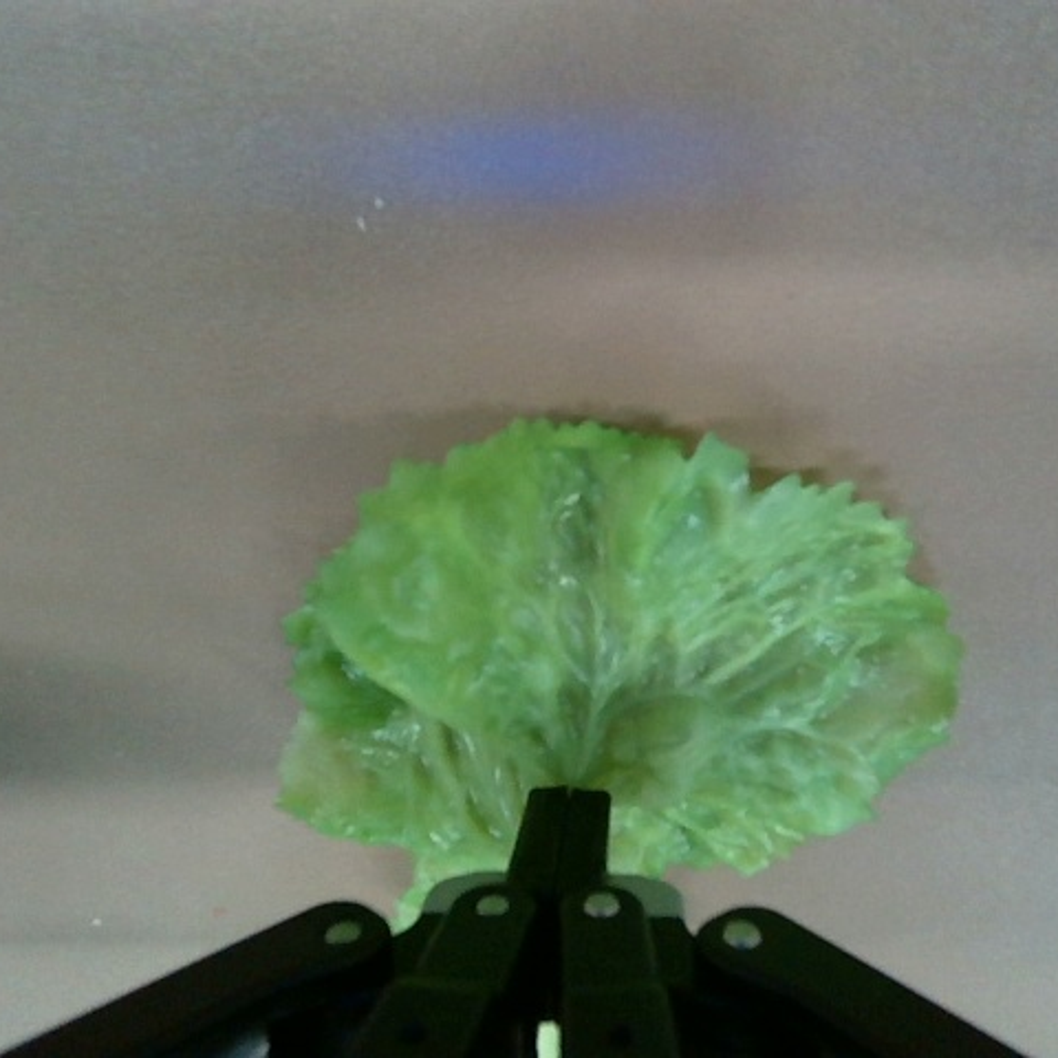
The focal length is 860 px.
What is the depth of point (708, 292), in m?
0.119
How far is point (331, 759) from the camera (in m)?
0.157
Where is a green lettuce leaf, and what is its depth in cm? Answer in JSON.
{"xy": [567, 605], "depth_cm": 13.7}
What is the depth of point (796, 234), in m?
0.114
